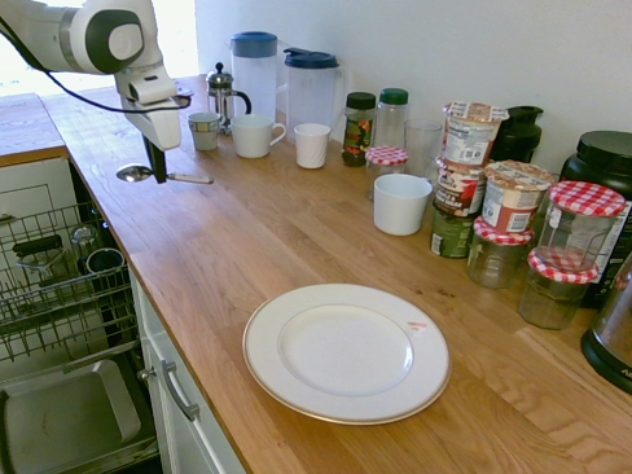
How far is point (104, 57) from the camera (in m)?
0.697
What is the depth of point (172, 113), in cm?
79.8
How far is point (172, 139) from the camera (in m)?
0.813
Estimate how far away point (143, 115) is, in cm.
84.8
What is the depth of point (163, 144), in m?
0.810
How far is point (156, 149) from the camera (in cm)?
89.3
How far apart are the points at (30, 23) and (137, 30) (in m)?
0.150
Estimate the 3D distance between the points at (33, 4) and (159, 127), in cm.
24.1
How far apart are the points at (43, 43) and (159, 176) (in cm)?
29.5
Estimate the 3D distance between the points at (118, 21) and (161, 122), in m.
0.155
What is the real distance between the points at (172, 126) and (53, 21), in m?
0.217
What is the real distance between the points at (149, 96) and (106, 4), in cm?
13.5
